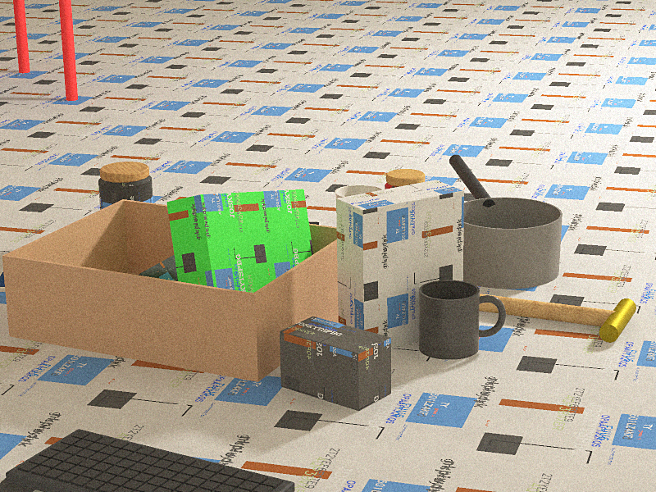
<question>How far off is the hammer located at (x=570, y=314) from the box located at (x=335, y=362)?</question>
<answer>I'd say 42 cm.</answer>
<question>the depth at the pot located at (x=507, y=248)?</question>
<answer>Around 228 cm.</answer>
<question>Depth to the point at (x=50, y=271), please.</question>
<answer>Roughly 208 cm from the viewpoint.</answer>
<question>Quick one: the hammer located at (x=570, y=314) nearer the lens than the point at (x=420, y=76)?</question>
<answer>Yes</answer>
